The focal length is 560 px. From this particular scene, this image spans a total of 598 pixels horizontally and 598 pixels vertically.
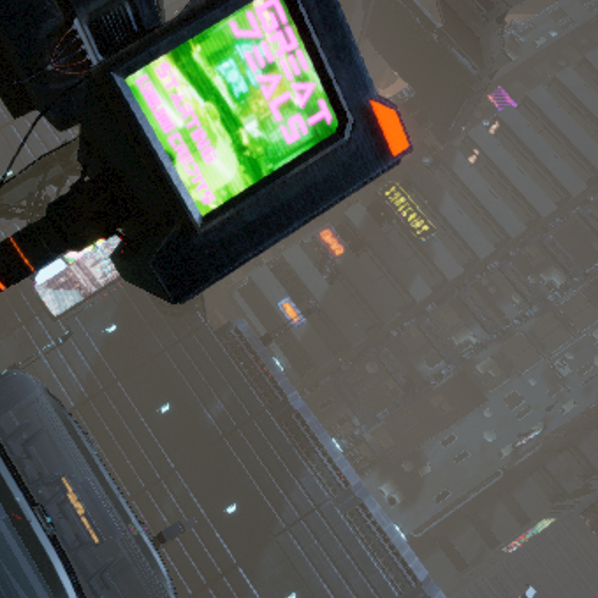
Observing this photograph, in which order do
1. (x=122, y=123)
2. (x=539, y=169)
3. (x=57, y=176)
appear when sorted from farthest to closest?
1. (x=539, y=169)
2. (x=57, y=176)
3. (x=122, y=123)

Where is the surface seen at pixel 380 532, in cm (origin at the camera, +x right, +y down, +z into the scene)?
(433, 1254, 2961)

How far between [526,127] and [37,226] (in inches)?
2062

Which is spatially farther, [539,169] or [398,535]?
[539,169]

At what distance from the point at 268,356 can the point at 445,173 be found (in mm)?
24463

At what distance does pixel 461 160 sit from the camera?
161ft

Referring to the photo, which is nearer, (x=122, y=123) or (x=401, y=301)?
(x=122, y=123)

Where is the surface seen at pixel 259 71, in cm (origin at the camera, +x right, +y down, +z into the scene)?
(-22, -107, 292)

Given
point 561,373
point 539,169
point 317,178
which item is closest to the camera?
point 317,178

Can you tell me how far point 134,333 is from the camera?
3157 cm

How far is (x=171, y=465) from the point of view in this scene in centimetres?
2898

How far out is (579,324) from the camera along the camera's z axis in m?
48.7

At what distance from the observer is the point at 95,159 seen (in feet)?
13.0

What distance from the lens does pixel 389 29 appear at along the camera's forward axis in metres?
49.6

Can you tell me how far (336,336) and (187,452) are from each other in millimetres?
17105

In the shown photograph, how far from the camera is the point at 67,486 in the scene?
40.4ft

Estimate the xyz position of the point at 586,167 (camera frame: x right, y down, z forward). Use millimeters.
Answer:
(21909, -9638, 50354)

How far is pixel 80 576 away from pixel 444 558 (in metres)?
37.0

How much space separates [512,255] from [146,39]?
48.0 m

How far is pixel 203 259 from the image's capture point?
2873 mm

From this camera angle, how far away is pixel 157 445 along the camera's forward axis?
96.0 ft

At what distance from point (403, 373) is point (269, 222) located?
41.8m

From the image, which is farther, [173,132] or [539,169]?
[539,169]
